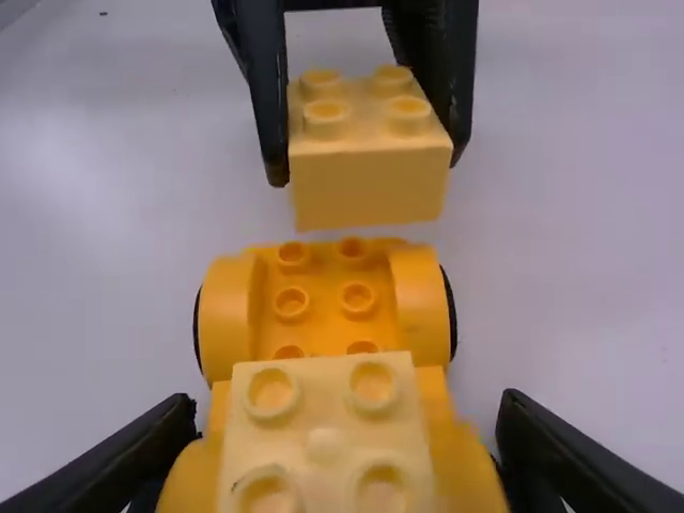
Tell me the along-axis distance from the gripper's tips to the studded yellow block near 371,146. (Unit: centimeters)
It's 1.3 cm.
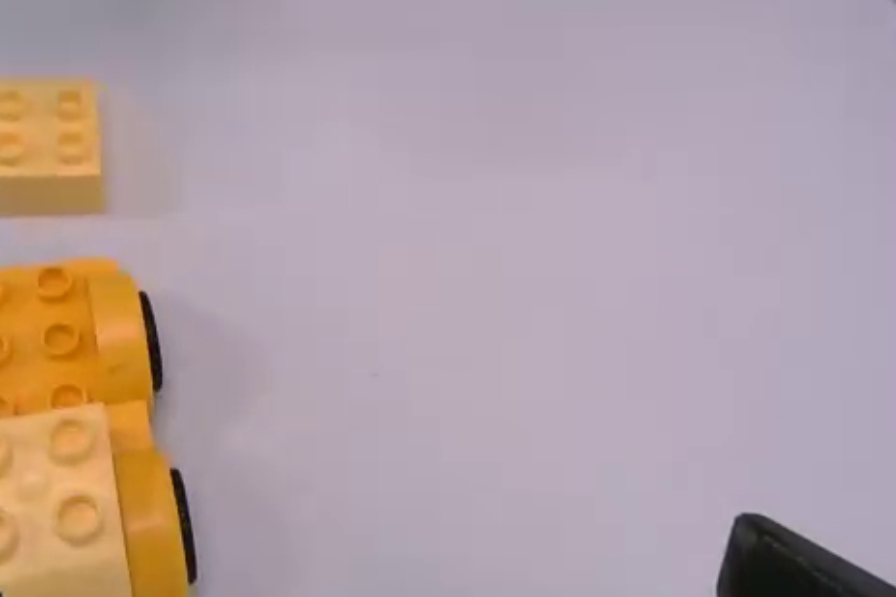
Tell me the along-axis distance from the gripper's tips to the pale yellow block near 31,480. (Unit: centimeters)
It's 4.8 cm.
